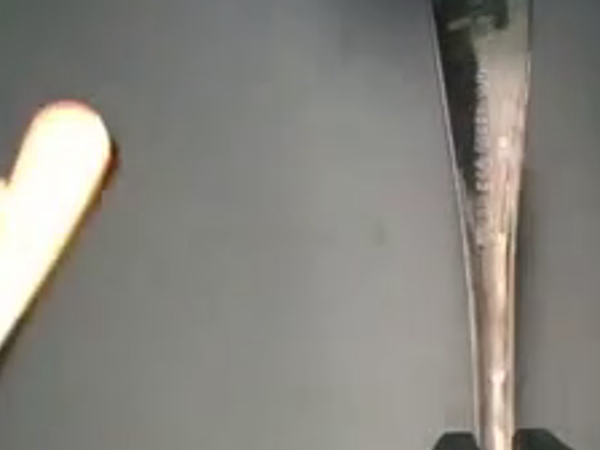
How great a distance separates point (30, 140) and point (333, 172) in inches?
2.54

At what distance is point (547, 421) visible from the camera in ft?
0.46

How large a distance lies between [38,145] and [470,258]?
0.09 m

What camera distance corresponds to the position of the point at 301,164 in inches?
6.83

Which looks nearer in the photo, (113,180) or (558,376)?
(558,376)

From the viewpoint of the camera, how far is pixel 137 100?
0.625ft

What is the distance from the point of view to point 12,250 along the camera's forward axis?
17.8 centimetres

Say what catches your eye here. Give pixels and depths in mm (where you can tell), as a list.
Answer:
- thin shiny grey spoon [483,229]
- tan-and-orange handle [6,282]: 175 mm

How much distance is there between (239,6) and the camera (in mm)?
196

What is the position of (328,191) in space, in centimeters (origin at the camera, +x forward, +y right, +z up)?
(16.9, 0.6, 0.6)

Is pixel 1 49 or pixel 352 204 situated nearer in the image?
pixel 352 204

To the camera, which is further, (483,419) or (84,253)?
(84,253)

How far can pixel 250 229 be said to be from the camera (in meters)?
0.17

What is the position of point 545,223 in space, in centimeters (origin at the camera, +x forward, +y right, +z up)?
(15.5, 4.5, 0.0)

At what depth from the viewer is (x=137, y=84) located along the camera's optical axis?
0.19m

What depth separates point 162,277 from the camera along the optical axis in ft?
0.56

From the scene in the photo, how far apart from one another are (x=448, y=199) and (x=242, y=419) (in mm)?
55
